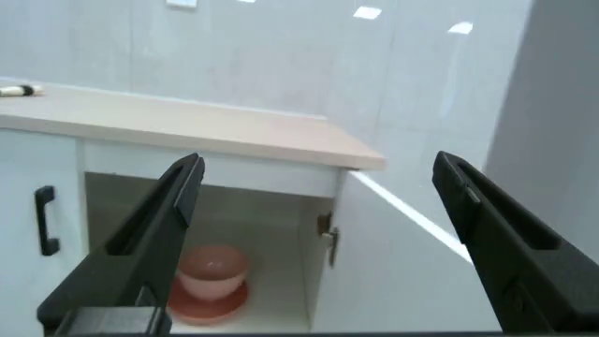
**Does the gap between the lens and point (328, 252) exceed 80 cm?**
no

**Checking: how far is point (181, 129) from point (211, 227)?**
47.9 cm

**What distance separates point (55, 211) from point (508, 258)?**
50.2 cm

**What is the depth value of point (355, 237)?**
36.7 cm

